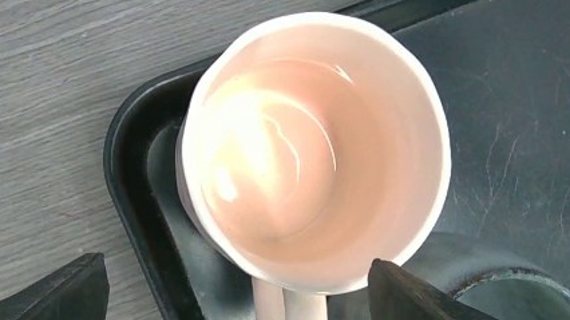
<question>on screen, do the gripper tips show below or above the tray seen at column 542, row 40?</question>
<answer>below</answer>
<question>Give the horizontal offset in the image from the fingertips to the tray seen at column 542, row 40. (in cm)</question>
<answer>15.9 centimeters to the right</answer>
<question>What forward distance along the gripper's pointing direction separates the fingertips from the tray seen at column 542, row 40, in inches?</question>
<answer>6.3 inches</answer>
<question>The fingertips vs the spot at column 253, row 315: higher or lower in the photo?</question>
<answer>higher</answer>
